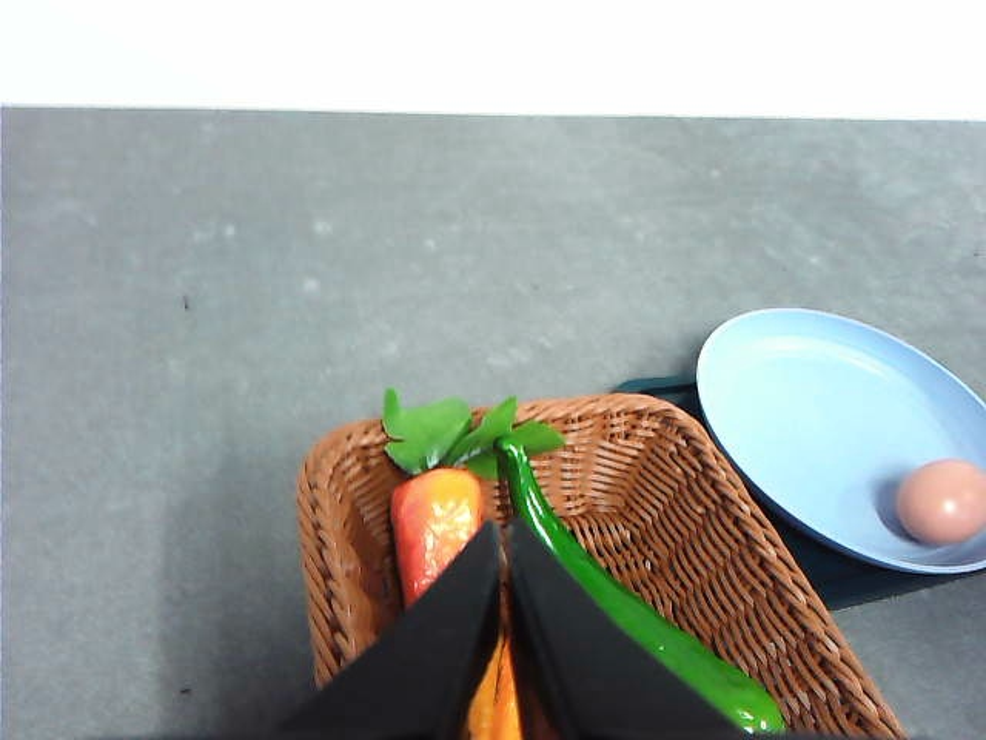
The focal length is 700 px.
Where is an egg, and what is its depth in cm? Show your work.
Pixel: (943, 497)
Endpoints: (941, 460), (941, 543)
Size in the image = 543 - 460 = 83 px
Real size ≈ 4.7 cm
Depth = focal length * real size / size in the image = 700 * 4.7 / 83 = 39.6 cm
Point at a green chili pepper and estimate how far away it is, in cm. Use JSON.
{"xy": [714, 679], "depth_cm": 28.3}
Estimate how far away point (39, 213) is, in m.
0.490
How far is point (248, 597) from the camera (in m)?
0.318
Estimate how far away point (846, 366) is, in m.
0.501
